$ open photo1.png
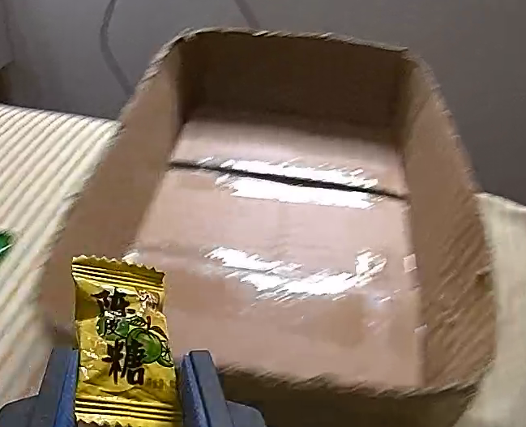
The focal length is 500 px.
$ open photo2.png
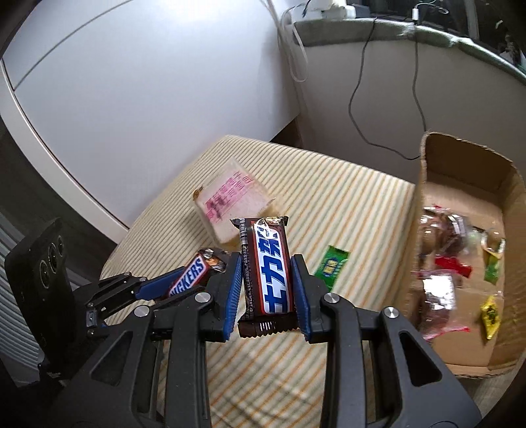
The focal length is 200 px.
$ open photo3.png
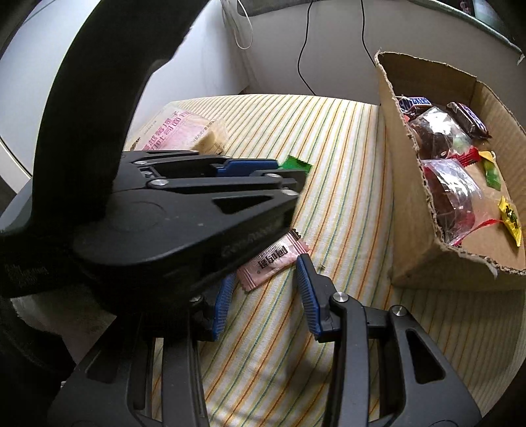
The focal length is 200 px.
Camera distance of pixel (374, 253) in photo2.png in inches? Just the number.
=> 7.4
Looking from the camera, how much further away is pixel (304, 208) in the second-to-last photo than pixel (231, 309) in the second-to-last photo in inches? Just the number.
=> 6.8
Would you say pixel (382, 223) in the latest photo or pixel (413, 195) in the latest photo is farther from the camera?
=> pixel (382, 223) in the latest photo
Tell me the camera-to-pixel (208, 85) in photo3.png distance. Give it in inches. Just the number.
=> 18.1
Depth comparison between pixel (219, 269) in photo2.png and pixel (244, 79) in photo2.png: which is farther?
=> pixel (244, 79) in photo2.png
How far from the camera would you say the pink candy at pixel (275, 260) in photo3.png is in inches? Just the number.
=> 4.8
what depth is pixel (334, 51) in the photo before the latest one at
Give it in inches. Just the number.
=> 15.0
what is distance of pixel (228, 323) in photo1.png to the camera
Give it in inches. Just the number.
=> 9.0
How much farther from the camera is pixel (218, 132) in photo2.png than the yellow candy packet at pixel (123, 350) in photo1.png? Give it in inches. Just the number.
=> 13.2
